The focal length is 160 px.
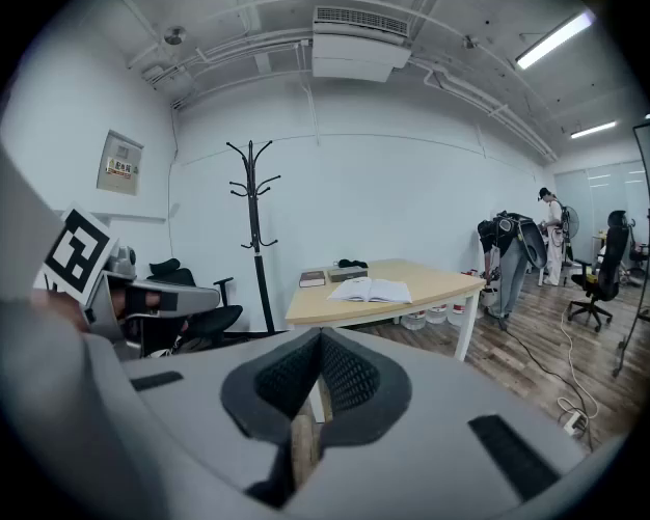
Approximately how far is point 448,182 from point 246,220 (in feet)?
7.842

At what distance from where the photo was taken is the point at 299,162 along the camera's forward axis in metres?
1.408

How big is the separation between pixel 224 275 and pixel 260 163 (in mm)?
1236

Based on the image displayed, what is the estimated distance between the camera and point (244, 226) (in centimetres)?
145.6

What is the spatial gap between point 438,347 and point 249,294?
190.1 centimetres

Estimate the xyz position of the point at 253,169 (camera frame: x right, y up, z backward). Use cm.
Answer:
(-46.3, 58.5, -87.7)

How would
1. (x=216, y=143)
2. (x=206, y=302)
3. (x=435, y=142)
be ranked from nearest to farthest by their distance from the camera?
(x=206, y=302)
(x=216, y=143)
(x=435, y=142)

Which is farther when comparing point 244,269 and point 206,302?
point 244,269

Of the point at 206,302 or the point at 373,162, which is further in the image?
the point at 373,162

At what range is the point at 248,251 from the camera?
1490mm

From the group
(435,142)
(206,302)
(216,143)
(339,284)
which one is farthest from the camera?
(435,142)

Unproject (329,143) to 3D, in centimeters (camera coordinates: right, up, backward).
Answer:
(5.0, 121.1, -139.9)

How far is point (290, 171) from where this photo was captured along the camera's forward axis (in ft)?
4.644

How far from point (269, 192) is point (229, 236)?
0.604 m

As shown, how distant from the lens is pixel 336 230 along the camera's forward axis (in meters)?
1.522

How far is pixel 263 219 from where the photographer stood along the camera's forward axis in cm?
146.2

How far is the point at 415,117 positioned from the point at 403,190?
1.109 m

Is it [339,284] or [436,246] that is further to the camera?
[436,246]

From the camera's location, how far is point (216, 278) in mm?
1505

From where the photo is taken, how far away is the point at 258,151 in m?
1.361

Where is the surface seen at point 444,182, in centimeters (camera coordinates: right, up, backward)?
(147.8, 94.3, -152.3)

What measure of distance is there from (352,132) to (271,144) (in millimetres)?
882

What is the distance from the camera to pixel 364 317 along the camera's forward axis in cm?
58.3
